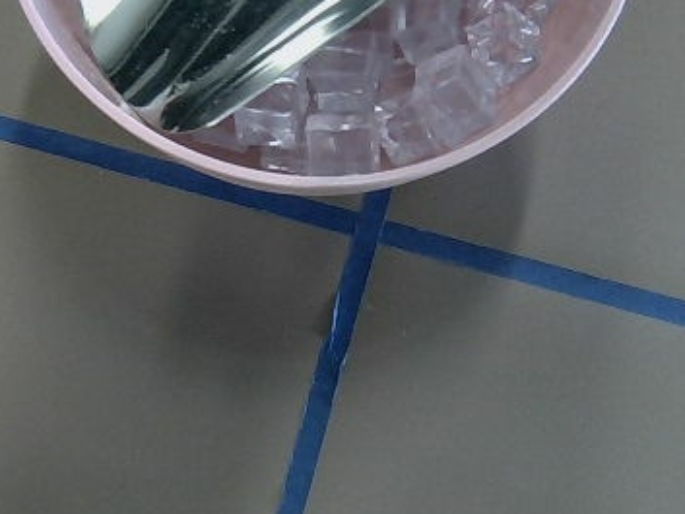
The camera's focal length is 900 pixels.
Which is more close to camera, the point at 249,123 or the point at 649,291? Tell me briefly. The point at 249,123, it seems.
What is the depth value of the point at 319,63 (cm)? Tell me briefly. The point at 319,63 sits about 31.8 centimeters away.
Guess how far the point at 334,410 is from the lens. In cm, please. Tell me briefly. I'd estimate 34.8 centimeters.
